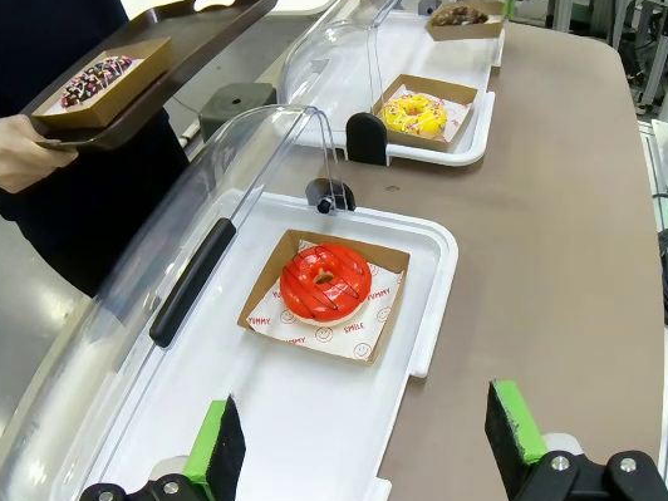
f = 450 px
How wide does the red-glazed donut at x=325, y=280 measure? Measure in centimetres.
Around 9.0 cm across.
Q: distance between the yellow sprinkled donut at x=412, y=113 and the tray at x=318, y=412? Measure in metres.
Just about 0.430 m.
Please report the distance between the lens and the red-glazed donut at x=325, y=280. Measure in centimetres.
Depth: 45.9 cm.
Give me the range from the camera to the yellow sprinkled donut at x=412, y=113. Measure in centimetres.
The camera is 62.2 cm from the yellow sprinkled donut at x=412, y=113.
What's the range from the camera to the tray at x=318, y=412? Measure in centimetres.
I'd say 40.2 cm.
